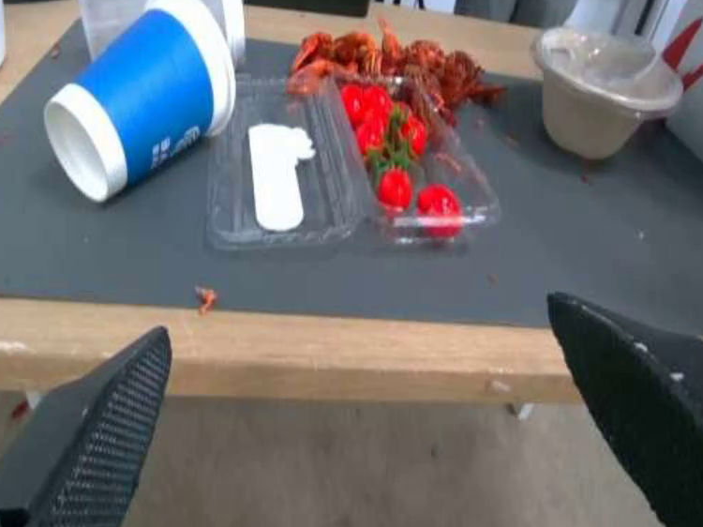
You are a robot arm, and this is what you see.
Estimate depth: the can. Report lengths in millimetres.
I can't see the can here.
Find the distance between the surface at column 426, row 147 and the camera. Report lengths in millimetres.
It's 416 millimetres away.
